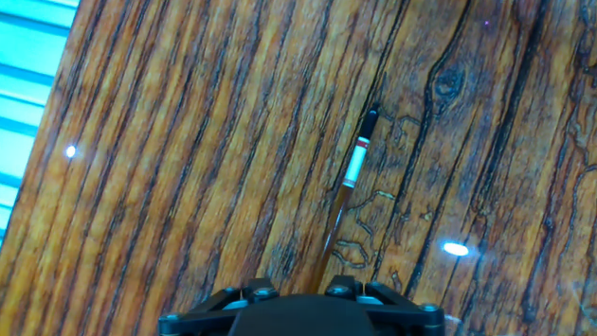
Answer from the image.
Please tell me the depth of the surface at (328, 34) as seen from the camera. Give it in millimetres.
320 millimetres
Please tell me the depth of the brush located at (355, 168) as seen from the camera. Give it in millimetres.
309 millimetres
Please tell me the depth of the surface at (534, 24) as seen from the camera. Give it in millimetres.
310 millimetres
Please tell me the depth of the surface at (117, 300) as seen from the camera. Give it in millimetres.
311 millimetres
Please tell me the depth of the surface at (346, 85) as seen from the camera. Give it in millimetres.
315 millimetres
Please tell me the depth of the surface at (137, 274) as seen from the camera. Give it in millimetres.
312 millimetres
